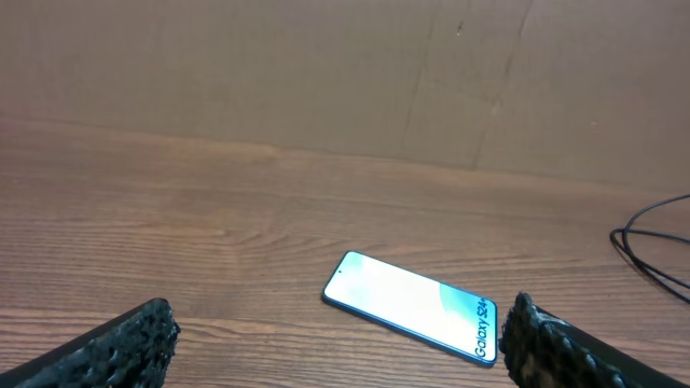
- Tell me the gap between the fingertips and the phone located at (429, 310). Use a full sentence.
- Right now, the phone located at (429, 310) is 25.1 cm from the gripper tips.
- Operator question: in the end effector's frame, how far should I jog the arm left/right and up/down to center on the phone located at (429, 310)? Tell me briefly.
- You'd move 7.8 cm to the right and 16.6 cm down.
